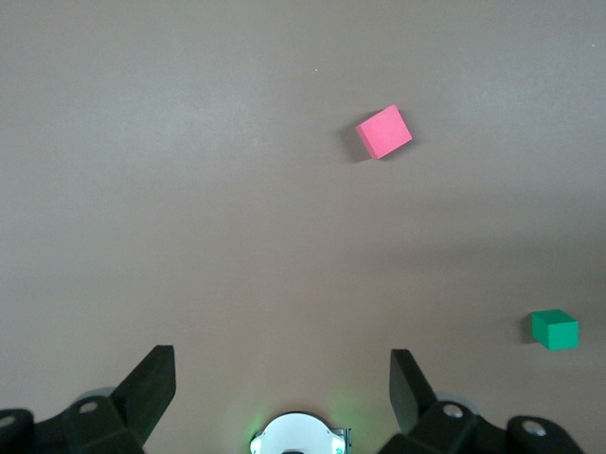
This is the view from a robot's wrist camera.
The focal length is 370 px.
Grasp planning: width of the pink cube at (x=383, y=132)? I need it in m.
0.067

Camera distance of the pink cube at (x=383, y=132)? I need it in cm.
55.7

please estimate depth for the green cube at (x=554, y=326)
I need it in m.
0.621

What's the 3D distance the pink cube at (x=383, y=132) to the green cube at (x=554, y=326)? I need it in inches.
17.4

